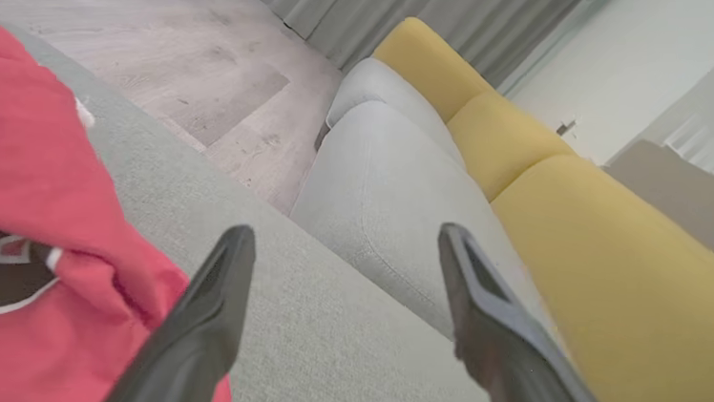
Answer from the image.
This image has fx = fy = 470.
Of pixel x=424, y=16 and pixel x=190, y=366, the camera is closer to pixel x=190, y=366.
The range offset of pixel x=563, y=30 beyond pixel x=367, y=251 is 265 cm.
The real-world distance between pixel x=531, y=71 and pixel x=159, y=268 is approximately 344 cm.
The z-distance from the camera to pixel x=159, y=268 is 23 cm.
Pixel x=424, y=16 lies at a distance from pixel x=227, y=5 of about 152 cm.
